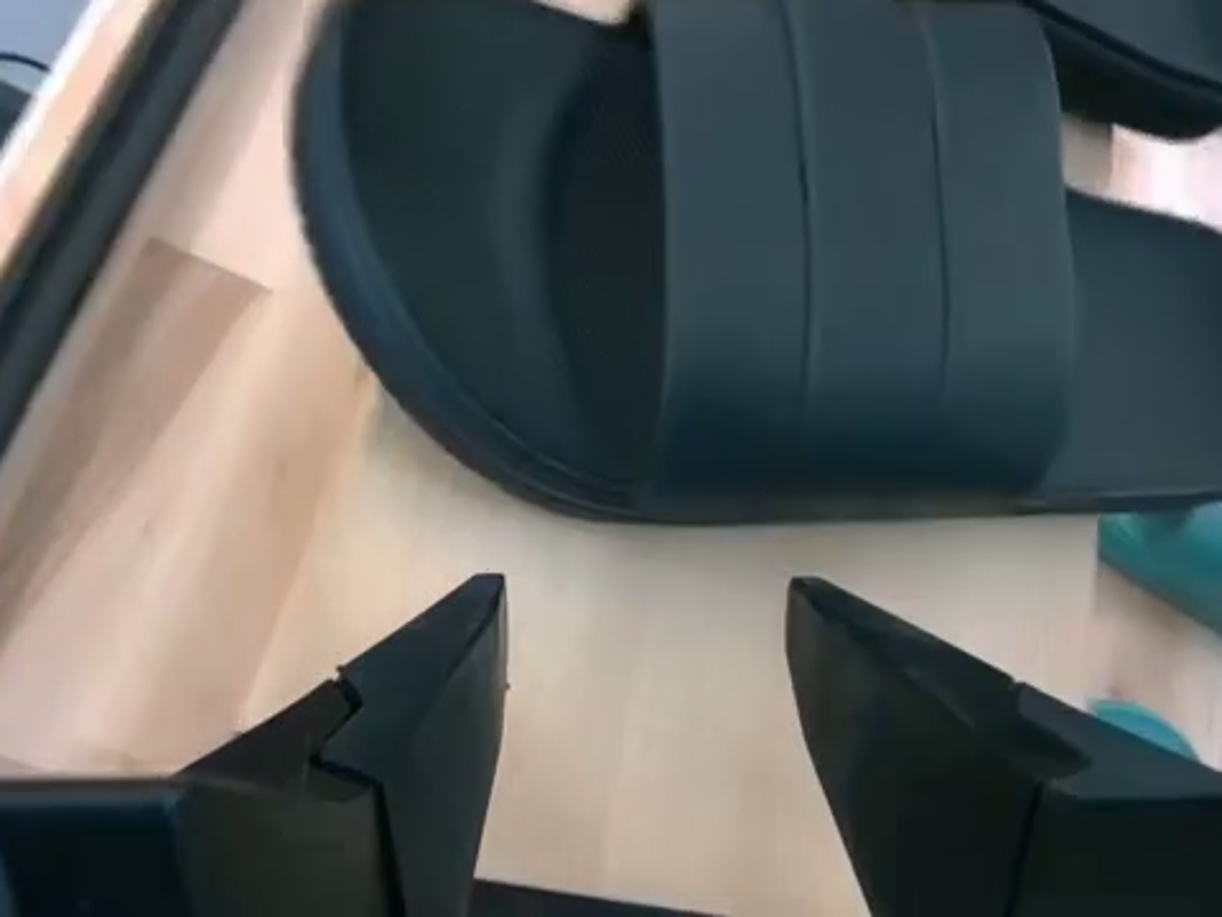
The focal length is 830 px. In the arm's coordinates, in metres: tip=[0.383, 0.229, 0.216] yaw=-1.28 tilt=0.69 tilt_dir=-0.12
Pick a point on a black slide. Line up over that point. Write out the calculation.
Black slide: pixel (1169, 64)
Where the gripper would land: (424, 668)
Error right in the picture ≈ 0.158 m
Error up in the picture ≈ 0.148 m
Picture right, in the arm's axes = (cos(yaw), sin(yaw)) = (cos(-1.28), sin(-1.28)) = (0.287, -0.958)
Picture up, in the arm's axes = (-sin(yaw), cos(yaw)) = (0.958, 0.287)
Move = error right × picture right + error up × picture up = 0.158 × (0.287, -0.958) + 0.148 × (0.958, 0.287) = (0.187, -0.109) m
Goal = tip + move = (0.383, 0.229) + (0.187, -0.109) = (0.570, 0.120) m
Length of the move = √(0.187² + (-0.109)²) = 0.216 m
Lined up already (within 0.02 m)? 0.216 ≥ 0.02, so no
